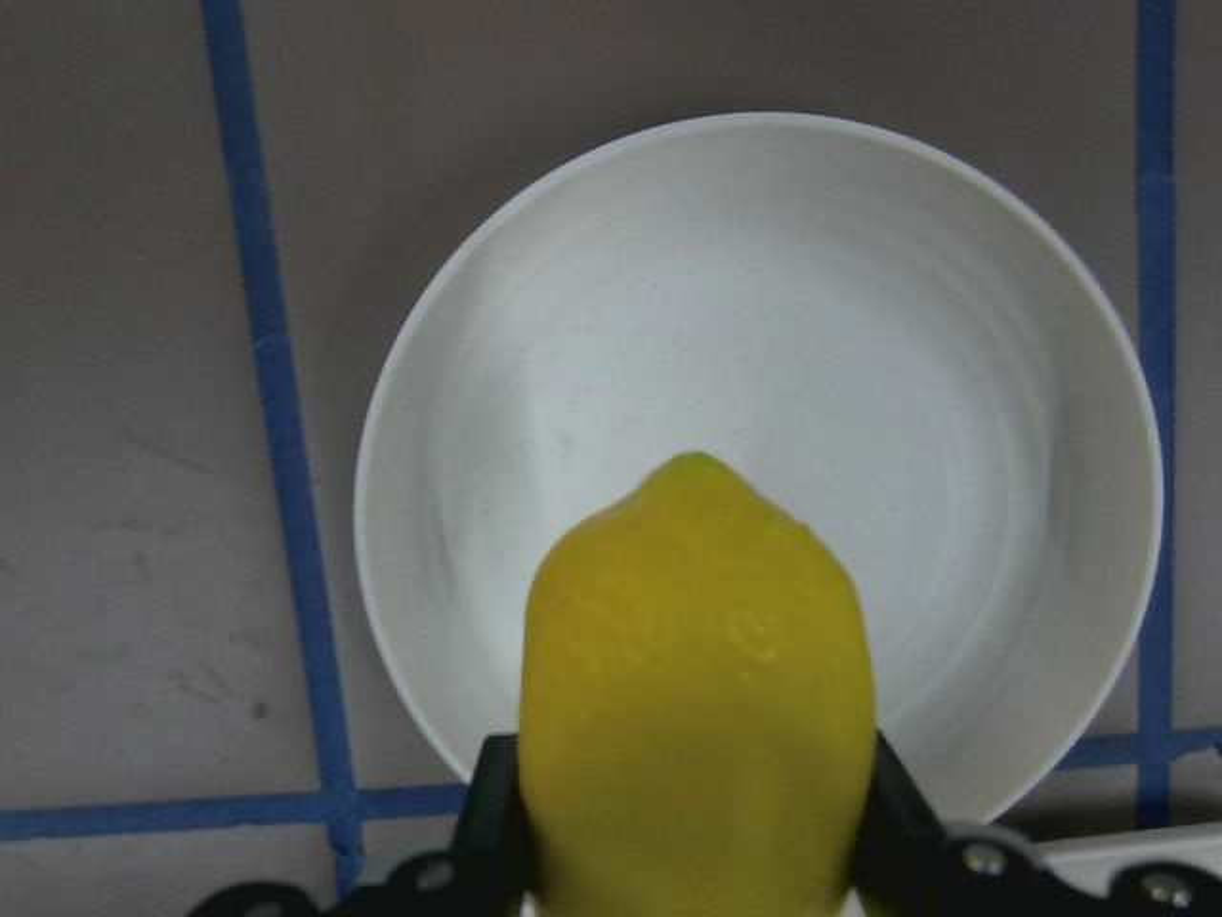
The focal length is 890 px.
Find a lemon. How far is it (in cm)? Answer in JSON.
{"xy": [697, 725], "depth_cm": 12.1}
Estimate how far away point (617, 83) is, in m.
0.223
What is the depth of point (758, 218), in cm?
22.3
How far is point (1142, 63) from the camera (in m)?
0.223
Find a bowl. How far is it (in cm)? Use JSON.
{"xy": [799, 297], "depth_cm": 23.0}
